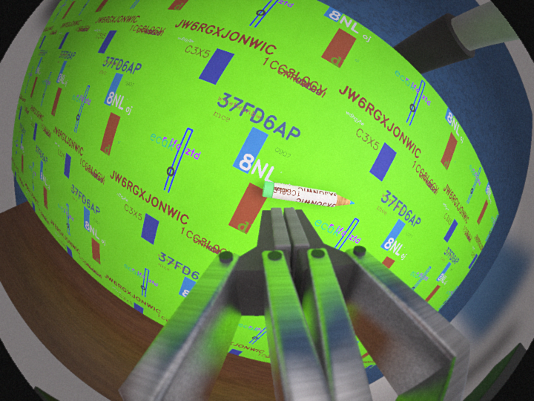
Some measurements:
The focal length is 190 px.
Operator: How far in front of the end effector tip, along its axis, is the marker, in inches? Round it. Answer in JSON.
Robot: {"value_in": 3}
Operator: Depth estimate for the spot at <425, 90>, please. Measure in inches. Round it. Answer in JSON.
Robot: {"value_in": 6}
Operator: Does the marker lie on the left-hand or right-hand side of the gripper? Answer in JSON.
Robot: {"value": "right"}
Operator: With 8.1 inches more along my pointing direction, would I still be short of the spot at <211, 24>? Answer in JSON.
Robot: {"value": false}
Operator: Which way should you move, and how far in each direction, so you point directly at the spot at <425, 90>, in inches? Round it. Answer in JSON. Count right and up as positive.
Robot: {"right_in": 8, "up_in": 5}
